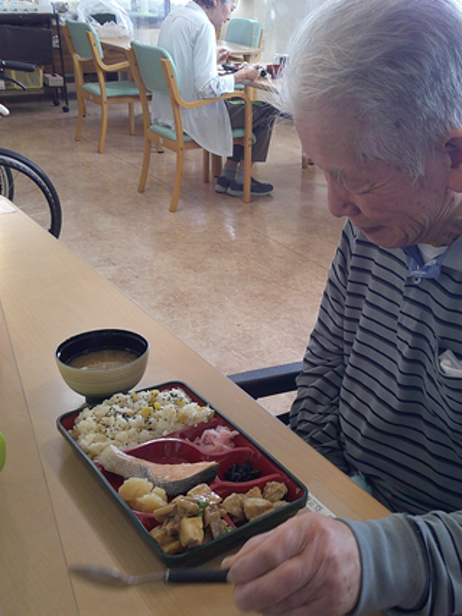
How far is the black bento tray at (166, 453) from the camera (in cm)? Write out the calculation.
Edge pixels: (56, 420), (307, 497)
True size: about 28.3 cm
Apparent size = sqrt((307 - 56)^2 + (497 - 420)^2) = 263 px
Focal length: about 680 px
Depth = focal length * true size / apparent size = 680 * 28.3 / 263 = 73.2 cm
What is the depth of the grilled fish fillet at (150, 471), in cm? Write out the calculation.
Edge pixels: (97, 462), (213, 479)
True size: about 13.0 cm
Apparent size = sqrt((213 - 97)^2 + (479 - 462)^2) = 117 px
Depth = focal length * true size / apparent size = 680 * 13.0 / 117 = 75.6 cm
